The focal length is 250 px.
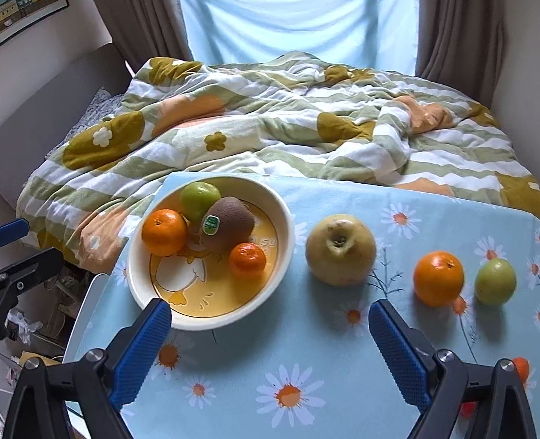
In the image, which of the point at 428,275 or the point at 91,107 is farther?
the point at 91,107

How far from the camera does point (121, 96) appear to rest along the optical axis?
1068mm

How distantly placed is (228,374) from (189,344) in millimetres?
54

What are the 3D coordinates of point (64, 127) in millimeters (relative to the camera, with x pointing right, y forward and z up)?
(-997, 871, 466)

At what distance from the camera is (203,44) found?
1.249 m

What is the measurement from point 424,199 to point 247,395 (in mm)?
326

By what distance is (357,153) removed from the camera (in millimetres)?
532

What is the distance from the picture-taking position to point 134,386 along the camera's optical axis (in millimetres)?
66

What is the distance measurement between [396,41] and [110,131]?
146.4 centimetres

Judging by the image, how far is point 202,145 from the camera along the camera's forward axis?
0.706 metres

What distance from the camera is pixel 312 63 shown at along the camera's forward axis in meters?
0.990

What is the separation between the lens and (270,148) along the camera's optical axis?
2.223ft

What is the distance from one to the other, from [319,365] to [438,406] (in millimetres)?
185

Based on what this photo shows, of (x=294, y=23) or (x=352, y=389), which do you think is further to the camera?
(x=294, y=23)

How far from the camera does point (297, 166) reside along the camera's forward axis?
0.618m

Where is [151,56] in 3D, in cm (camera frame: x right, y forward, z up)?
(-67.8, 112.2, 95.4)

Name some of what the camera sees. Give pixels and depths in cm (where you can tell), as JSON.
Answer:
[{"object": "yellowish pear", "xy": [340, 249], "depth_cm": 22.1}, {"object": "brown kiwi", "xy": [232, 223], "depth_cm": 26.3}, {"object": "small mandarin", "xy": [247, 260], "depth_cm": 24.4}, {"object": "large orange", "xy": [164, 232], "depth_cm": 26.7}, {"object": "green apple", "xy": [199, 199], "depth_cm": 28.4}, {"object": "small green fruit", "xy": [496, 282]}]

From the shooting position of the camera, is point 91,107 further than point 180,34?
No
